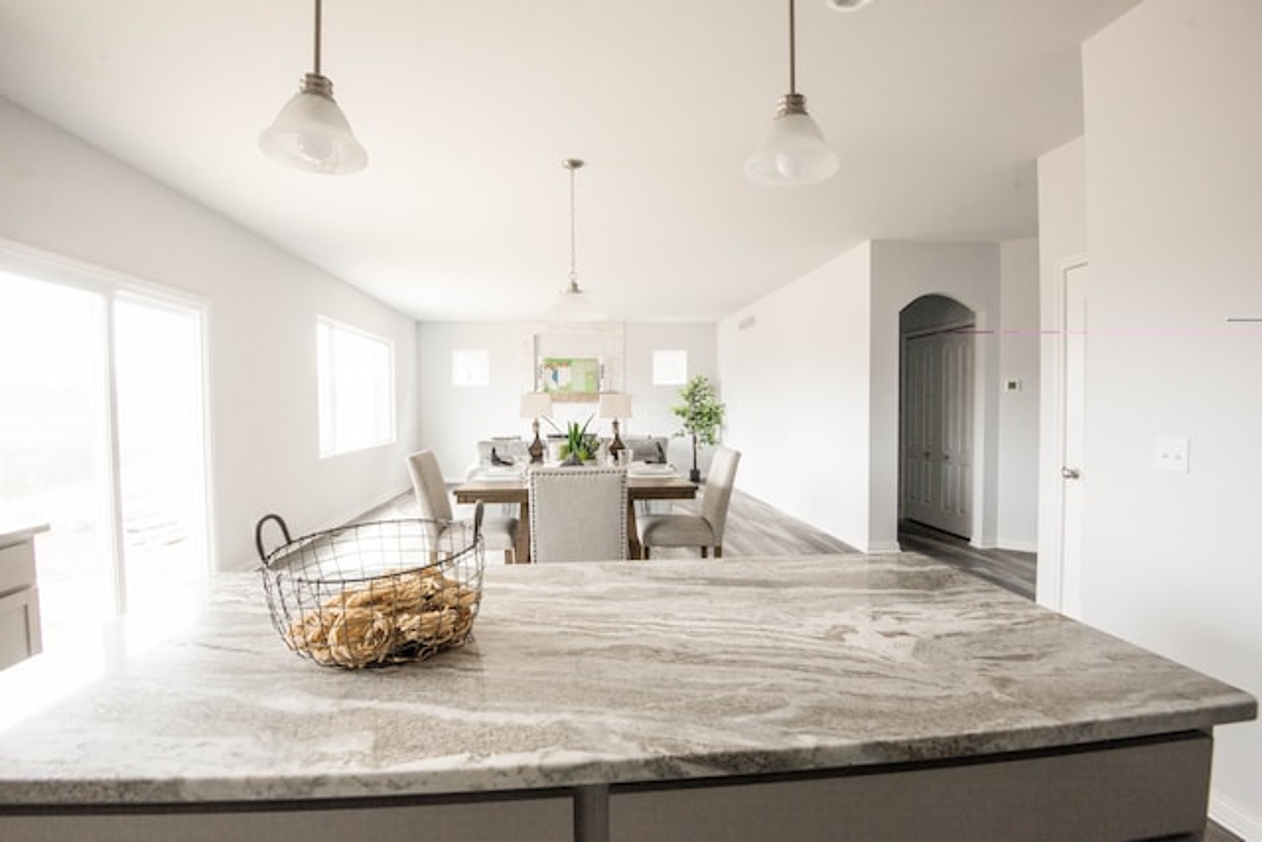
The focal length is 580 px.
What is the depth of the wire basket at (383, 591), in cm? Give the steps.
Edges: (262, 584), (482, 590)
Actual span: about 33.7 cm
Span in the image = sqrt((482 - 262)^2 + (590 - 584)^2) = 220 px
Depth = focal length * actual span / span in the image = 580 * 33.7 / 220 = 88.8 cm
